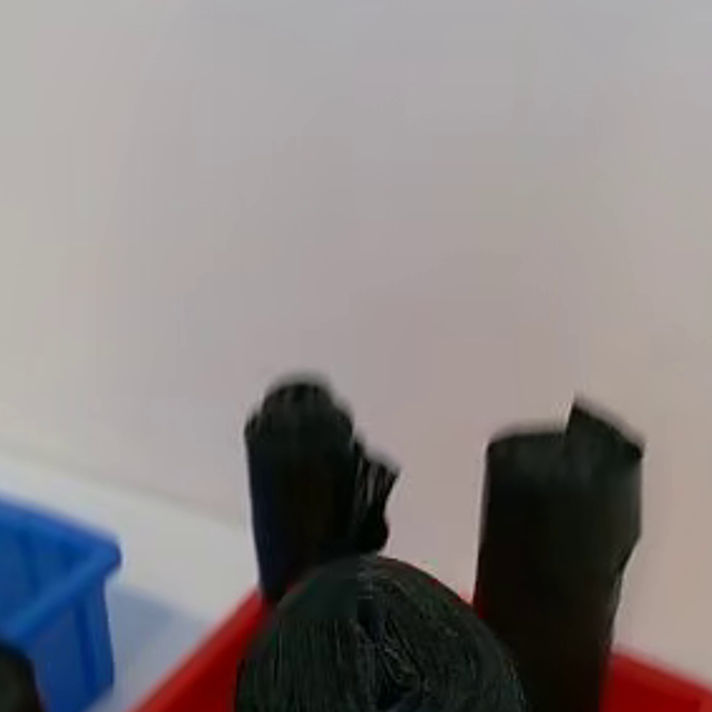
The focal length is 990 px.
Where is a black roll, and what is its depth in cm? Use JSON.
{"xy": [320, 491], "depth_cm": 33.1}
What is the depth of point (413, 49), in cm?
39.8
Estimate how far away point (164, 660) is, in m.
0.465
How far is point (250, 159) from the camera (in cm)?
45.8
